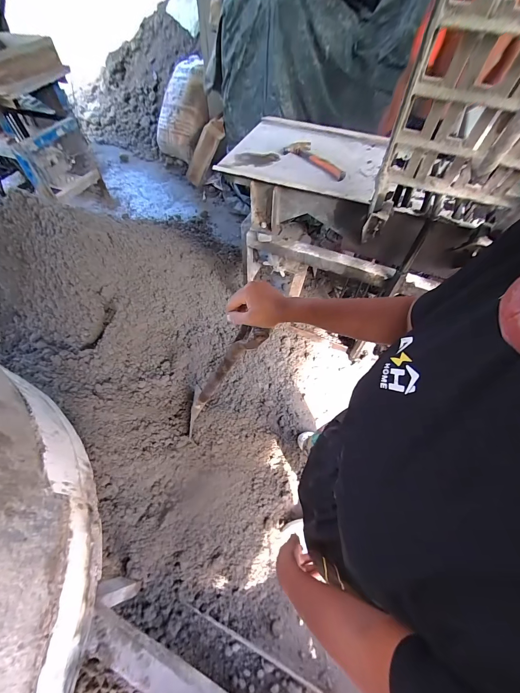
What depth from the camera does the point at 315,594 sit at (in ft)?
1.307

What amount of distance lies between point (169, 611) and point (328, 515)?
101.4 cm

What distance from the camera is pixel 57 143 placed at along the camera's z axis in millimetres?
2100

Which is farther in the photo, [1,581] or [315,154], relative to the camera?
[315,154]

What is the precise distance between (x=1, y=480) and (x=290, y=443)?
1.093 m

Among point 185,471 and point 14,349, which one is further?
point 14,349

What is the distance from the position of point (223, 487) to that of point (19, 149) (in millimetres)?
2352

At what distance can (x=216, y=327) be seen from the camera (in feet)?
5.119

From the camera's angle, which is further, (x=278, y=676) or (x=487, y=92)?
(x=278, y=676)

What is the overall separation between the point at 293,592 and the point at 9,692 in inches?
17.97

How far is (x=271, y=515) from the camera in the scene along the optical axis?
1.160m

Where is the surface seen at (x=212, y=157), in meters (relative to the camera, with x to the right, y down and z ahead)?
(-0.397, -1.566, 2.485)

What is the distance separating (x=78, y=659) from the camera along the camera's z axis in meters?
0.560

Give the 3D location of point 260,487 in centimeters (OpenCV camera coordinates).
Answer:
(-0.1, 60.2, 121.2)

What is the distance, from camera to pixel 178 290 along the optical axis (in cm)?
152.7

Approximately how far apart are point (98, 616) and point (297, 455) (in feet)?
2.954

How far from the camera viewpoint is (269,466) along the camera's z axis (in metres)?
1.275

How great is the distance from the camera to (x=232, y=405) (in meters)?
1.323

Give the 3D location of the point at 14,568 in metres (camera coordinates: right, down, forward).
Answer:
(-0.396, 0.359, 0.447)

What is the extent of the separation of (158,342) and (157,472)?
0.567 meters

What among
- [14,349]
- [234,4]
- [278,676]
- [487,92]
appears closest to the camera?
[487,92]

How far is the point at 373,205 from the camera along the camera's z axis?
0.939 metres

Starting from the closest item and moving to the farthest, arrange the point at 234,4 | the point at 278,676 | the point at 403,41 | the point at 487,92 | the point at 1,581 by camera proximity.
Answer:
1. the point at 1,581
2. the point at 487,92
3. the point at 278,676
4. the point at 403,41
5. the point at 234,4
